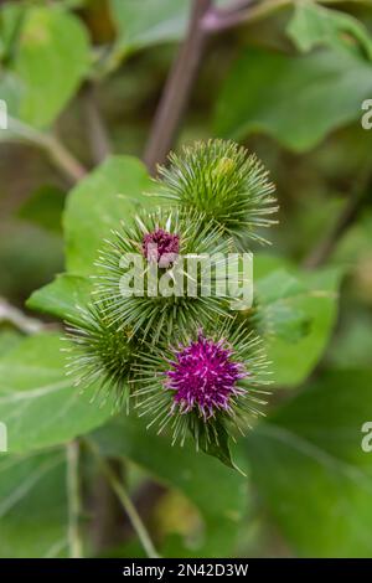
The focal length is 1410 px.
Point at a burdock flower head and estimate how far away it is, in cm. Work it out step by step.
Location: (203, 385)
Opposite edges: (138, 408), (265, 362)
Size in pixels = sqrt((265 - 138)^2 + (408 - 362)^2) = 135 px
True size: about 3.0 cm
Distance = focal length * true size / size in pixels = 1410 * 3.0 / 135 = 31.3 cm
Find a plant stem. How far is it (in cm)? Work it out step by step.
Location: (124, 501)
Opposite edges: (89, 440), (156, 557)
Size in pixels = sqrt((156 - 89)^2 + (557 - 440)^2) = 135 px
True size: about 4.0 cm
Distance = focal length * true size / size in pixels = 1410 * 4.0 / 135 = 41.8 cm
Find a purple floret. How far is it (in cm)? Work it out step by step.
Location: (205, 377)
Opposite edges: (187, 412), (222, 340)
Size in pixels = sqrt((222 - 187)^2 + (412 - 340)^2) = 80 px
True size: about 1.8 cm
Distance = focal length * true size / size in pixels = 1410 * 1.8 / 80 = 31.7 cm
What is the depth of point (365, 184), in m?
0.536
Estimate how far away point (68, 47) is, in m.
0.488
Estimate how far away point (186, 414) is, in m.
0.319
